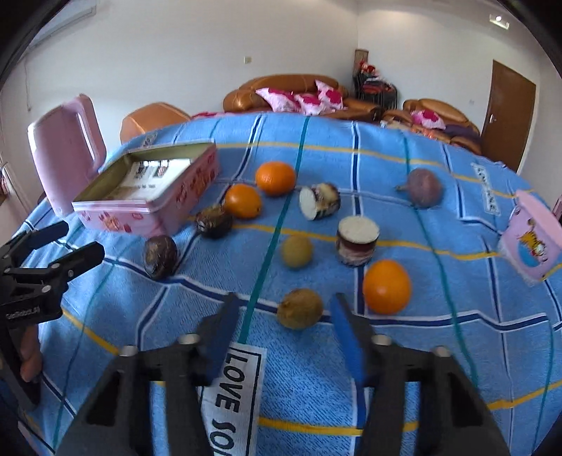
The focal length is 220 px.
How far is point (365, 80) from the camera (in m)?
2.695
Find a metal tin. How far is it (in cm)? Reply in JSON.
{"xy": [319, 201], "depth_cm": 19.9}
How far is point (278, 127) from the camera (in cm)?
30.2
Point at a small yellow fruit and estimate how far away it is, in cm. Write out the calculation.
Pixel: (297, 249)
Endpoints: (297, 235), (297, 268)
Apparent span = 268 - 235 = 33 px
Actual span: about 2.5 cm
Distance from the camera = focal length * actual span / apparent span = 220 * 2.5 / 33 = 16.7 cm
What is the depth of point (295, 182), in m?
0.242
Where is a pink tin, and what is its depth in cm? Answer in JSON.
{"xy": [147, 192], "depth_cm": 27.1}
